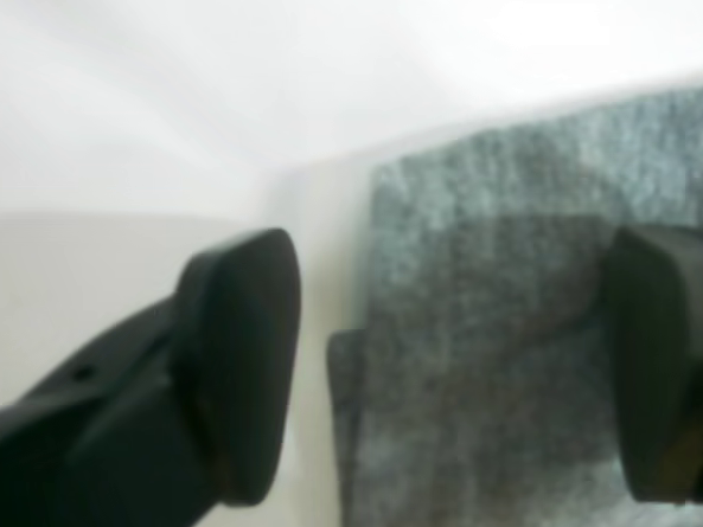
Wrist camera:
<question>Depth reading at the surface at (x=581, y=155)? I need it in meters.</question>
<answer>0.107 meters.</answer>
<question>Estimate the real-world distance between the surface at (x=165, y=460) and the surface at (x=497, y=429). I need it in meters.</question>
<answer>0.055 meters.</answer>
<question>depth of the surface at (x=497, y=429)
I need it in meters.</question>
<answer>0.109 meters.</answer>
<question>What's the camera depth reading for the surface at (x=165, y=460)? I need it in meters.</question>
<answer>0.083 meters.</answer>
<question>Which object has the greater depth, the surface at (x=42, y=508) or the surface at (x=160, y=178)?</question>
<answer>The surface at (x=160, y=178).</answer>
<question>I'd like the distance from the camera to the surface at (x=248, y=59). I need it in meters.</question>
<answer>0.127 meters.</answer>
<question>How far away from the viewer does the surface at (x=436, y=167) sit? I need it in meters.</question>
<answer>0.118 meters.</answer>
